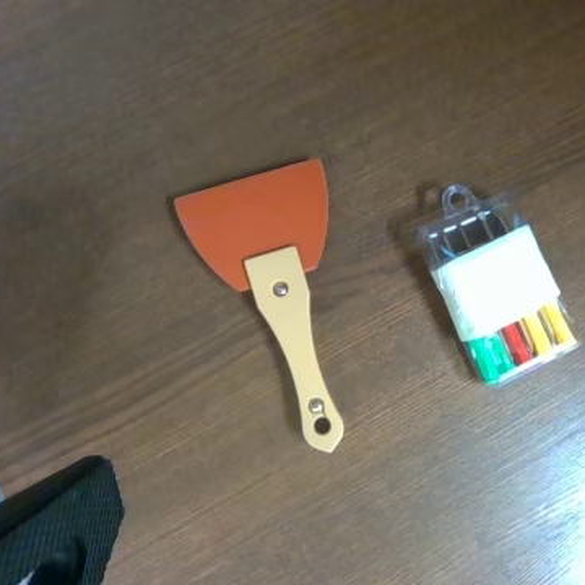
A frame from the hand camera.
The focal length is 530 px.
* **the scraper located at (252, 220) range from camera:** 341 millimeters
* **gripper lateral delta to the scraper:** left 75 millimeters
